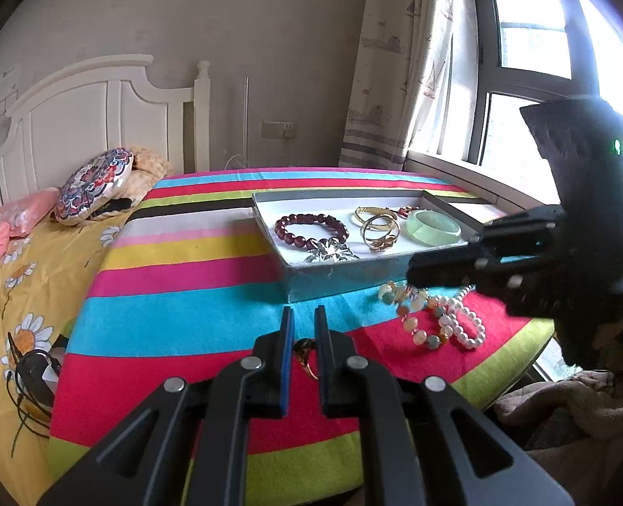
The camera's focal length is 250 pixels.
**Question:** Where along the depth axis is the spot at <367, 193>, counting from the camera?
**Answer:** 37.3 cm

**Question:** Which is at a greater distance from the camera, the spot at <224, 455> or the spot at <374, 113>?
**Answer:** the spot at <374, 113>

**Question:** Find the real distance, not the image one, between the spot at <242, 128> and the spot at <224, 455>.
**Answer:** 125.6 cm

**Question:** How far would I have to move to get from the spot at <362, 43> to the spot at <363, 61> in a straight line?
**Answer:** 10.8 cm

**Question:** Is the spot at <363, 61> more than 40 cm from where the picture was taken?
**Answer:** yep

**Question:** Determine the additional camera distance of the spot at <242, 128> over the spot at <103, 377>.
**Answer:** 96.8 cm

